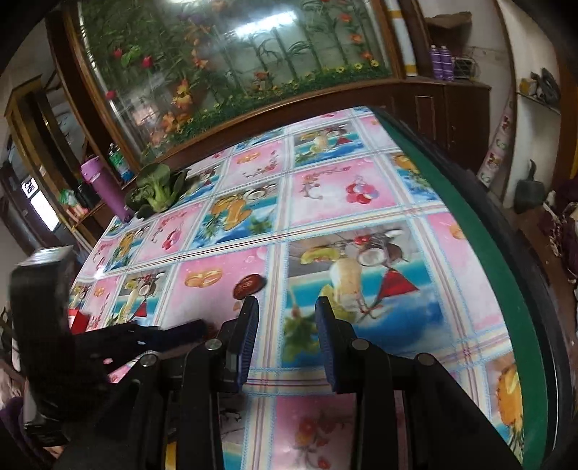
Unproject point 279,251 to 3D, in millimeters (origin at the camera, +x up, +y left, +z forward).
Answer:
(-7, 7, 227)

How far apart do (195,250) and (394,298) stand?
24.3 cm

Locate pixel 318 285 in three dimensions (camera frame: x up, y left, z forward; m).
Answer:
(-0.034, -0.027, 0.183)

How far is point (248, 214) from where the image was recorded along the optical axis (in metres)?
0.295

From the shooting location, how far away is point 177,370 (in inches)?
2.56

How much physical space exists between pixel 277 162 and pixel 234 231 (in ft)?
0.590

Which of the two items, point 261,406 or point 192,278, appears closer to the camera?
point 261,406

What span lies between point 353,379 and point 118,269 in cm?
43.9

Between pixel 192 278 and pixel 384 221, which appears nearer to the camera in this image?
pixel 384 221

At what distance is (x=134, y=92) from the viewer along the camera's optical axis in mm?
913

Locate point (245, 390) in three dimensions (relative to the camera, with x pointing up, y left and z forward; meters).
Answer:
(-0.108, 0.031, 0.137)

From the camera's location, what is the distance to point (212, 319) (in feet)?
0.635

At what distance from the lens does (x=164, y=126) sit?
43.09 inches

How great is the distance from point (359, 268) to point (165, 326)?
207 mm

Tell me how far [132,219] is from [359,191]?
22.25 inches

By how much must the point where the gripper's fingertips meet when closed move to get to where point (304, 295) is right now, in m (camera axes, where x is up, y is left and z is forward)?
(-0.006, -0.014, 0.052)

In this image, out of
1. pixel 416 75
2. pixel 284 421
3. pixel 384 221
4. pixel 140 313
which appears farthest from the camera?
pixel 416 75

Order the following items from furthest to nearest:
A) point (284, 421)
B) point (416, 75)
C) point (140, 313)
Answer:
point (416, 75), point (140, 313), point (284, 421)

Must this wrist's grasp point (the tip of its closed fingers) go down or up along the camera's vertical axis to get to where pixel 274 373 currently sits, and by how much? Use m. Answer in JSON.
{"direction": "down", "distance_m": 0.057}

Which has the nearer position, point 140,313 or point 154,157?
point 140,313

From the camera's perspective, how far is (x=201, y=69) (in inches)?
35.05

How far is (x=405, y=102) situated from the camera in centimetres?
90.8

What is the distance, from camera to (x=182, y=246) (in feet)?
0.979

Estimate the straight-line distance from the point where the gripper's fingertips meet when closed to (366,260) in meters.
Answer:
0.090

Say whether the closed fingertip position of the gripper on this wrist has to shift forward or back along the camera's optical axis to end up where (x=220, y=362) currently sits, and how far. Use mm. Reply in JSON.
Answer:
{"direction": "back", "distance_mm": 59}

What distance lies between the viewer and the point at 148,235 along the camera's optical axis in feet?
1.252

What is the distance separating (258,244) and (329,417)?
0.185 m
